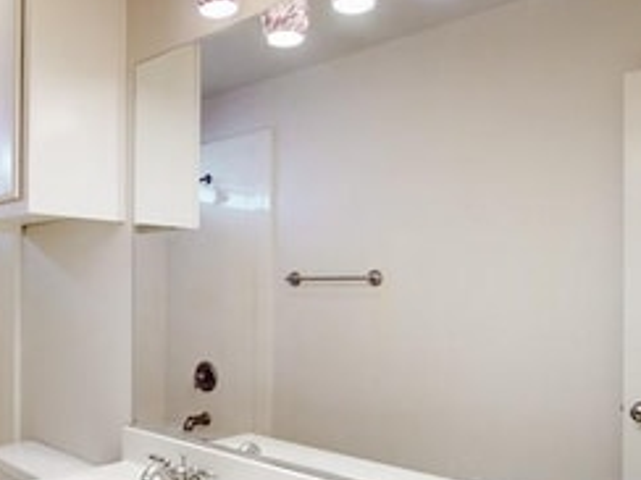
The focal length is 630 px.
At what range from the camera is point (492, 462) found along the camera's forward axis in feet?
4.24

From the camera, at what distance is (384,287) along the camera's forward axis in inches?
57.3

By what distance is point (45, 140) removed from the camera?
5.42ft

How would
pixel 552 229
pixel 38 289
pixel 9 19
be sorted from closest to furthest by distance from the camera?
pixel 552 229 < pixel 9 19 < pixel 38 289

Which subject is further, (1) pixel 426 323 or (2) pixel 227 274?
(2) pixel 227 274

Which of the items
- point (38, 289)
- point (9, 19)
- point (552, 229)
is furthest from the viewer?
point (38, 289)

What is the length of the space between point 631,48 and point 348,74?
1.75 ft

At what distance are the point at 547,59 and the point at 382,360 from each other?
0.67 metres

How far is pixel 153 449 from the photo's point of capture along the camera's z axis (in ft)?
5.54

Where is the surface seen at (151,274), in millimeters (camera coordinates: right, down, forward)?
(-518, 105, 1805)

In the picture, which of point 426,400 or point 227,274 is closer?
point 426,400

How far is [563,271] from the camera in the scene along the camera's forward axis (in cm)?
128

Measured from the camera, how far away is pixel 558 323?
1277 millimetres

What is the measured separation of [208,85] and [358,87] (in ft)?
1.48

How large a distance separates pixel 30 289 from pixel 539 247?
1689 mm

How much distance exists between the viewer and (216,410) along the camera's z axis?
1.67 metres

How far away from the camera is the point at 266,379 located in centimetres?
161

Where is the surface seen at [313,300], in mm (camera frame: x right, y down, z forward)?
(-37, 151, 1544)

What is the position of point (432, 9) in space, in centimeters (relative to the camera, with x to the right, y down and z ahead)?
(20, -47, 142)

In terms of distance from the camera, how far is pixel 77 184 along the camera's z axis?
1712 millimetres

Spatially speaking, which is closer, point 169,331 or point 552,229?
point 552,229

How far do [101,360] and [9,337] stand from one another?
0.59 metres

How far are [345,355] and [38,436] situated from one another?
1.27 m
